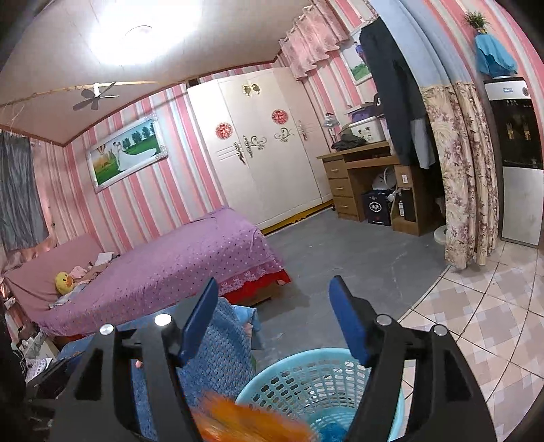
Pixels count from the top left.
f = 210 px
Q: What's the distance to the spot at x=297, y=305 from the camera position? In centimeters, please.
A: 118.6 cm
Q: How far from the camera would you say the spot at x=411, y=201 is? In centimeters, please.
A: 129.2 cm
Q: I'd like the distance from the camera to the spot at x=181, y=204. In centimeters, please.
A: 283.2 cm
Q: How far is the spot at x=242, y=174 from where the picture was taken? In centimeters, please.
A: 244.7 cm
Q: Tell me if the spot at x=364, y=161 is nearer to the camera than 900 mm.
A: No
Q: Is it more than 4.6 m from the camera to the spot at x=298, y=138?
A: No
